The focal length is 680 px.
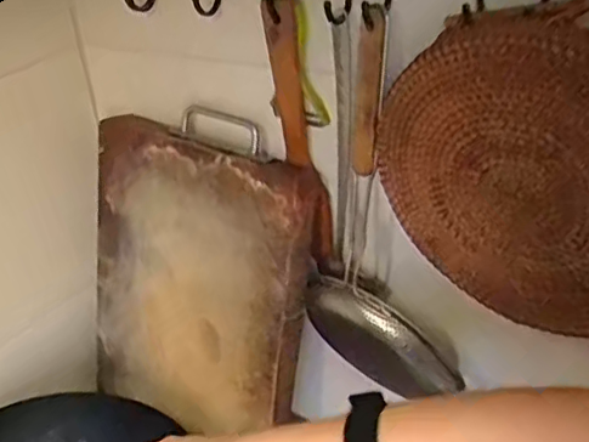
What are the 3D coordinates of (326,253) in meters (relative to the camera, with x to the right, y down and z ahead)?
(0.031, 0.032, 0.691)

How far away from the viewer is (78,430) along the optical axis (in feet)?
2.462

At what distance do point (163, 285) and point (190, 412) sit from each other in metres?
0.148

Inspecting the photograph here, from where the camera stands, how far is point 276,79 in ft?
2.046

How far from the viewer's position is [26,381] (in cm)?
84.2

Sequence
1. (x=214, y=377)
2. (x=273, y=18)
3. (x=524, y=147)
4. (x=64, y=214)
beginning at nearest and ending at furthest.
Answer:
(x=524, y=147) < (x=273, y=18) < (x=214, y=377) < (x=64, y=214)

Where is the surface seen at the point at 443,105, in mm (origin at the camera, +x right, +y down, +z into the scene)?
(104, -81, 488)

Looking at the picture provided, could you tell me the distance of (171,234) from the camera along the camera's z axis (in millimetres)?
730

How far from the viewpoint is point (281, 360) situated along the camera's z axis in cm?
68.8

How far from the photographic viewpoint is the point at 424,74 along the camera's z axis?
1.599ft

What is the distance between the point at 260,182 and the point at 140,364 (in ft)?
1.000

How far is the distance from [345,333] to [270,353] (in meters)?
0.082

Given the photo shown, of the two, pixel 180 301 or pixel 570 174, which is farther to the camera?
pixel 180 301

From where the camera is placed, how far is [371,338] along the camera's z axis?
2.074ft

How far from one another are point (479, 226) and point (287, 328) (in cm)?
23.3

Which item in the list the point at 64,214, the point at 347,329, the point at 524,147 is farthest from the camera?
the point at 64,214

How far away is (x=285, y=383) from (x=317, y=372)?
0.563 ft

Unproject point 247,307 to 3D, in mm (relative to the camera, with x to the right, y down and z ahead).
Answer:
(-49, 88, 693)

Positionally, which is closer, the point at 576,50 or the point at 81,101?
the point at 576,50

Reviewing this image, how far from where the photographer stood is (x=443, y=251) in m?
0.569

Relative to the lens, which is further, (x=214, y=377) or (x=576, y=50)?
(x=214, y=377)

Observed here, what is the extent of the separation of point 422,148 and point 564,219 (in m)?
0.113

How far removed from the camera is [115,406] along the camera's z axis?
752mm
